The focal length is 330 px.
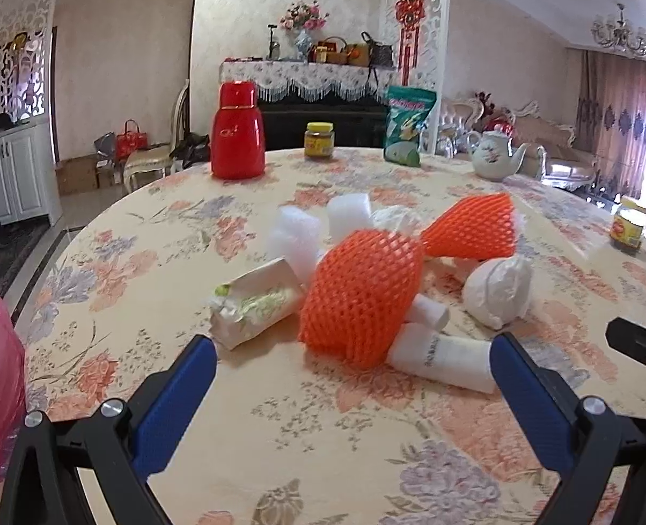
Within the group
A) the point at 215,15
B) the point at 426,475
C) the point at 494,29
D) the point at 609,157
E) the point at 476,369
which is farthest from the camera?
the point at 609,157

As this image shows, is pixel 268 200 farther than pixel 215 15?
No

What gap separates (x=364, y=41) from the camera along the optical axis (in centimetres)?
254.6

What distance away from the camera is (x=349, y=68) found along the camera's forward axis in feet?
7.815

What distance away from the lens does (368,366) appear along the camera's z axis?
0.251 m

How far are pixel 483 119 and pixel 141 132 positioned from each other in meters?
4.013

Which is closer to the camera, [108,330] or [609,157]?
[108,330]

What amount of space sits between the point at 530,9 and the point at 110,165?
5.477 metres

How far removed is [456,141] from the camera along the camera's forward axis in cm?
286.7

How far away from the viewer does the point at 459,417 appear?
0.208 m

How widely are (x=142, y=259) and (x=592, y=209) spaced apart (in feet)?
3.469

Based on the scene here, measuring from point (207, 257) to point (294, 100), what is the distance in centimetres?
230.9

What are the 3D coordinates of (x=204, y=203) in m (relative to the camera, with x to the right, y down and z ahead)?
(-0.223, -0.107, 0.584)

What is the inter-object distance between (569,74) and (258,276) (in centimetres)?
601.7

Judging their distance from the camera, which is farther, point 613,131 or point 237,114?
point 613,131

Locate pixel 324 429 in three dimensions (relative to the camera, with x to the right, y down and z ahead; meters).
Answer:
(-0.001, 0.113, 0.204)

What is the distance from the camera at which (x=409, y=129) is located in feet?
2.843

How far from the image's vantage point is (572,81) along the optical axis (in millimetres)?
3590

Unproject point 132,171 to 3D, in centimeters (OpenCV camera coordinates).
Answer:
(-159.9, -72.2, 235.2)

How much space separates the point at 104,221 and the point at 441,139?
2.616 meters

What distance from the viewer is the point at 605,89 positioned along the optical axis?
10.146ft

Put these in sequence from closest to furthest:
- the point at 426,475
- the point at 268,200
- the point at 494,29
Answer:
the point at 426,475, the point at 268,200, the point at 494,29

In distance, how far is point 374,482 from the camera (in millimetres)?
168
